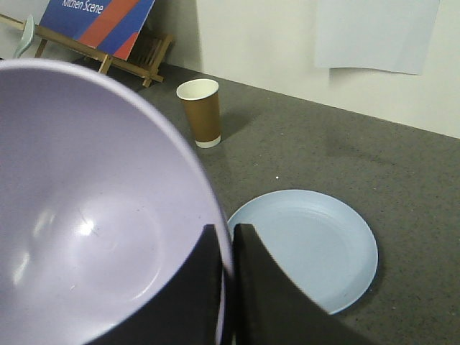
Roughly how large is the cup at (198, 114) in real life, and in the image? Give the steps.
True span ≈ 14.4 cm
Endpoints: (196, 79), (200, 146)
Span in the image = √((200 − 196)² + (146 − 79)²) = 67 px
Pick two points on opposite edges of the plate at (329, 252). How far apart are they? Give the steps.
True span ≈ 20.8 cm
Endpoints: (264, 195), (368, 286)
Span in the image = √((368 − 264)² + (286 − 195)²) = 138 px
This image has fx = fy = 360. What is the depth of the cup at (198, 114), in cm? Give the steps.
Distance = focal length × true span / span in the image = 360 × 14.4 / 67 = 77.4 cm
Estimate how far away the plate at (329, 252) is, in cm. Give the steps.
Distance = focal length × true span / span in the image = 360 × 20.8 / 138 = 54.3 cm
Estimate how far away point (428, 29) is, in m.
0.61
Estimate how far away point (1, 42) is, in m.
1.15
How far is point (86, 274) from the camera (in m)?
0.16
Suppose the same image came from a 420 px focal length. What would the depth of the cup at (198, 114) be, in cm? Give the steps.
Distance = focal length × true span / span in the image = 420 × 14.4 / 67 = 90.3 cm
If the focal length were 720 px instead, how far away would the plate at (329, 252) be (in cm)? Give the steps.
Distance = focal length × true span / span in the image = 720 × 20.8 / 138 = 108.5 cm
